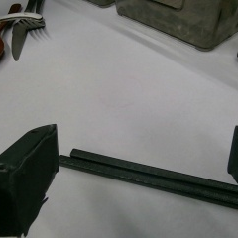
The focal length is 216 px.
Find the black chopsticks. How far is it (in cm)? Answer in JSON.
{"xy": [155, 179], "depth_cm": 13.1}
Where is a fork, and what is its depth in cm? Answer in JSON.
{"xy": [28, 20], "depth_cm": 29.6}
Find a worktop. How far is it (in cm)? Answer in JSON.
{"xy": [120, 93], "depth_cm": 18.8}
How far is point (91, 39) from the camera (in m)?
0.255
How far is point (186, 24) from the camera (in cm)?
20.8
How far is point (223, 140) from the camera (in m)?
0.145
